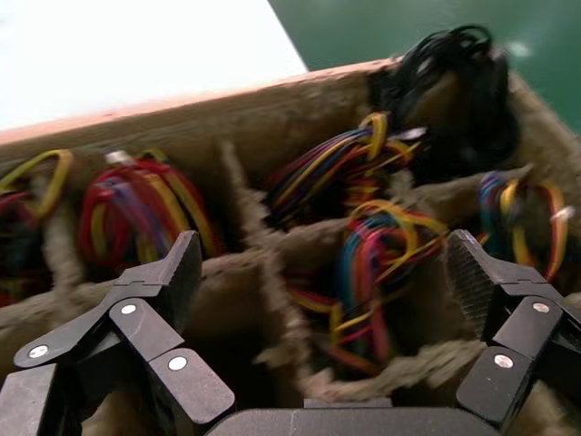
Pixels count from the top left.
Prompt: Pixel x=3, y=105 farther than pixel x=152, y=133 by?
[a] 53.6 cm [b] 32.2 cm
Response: b

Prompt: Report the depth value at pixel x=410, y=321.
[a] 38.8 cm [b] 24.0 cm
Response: b

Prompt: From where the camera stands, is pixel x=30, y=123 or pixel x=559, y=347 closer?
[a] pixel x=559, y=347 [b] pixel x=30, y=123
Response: a

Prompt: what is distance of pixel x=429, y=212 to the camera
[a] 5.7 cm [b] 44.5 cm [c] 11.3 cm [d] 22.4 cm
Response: d

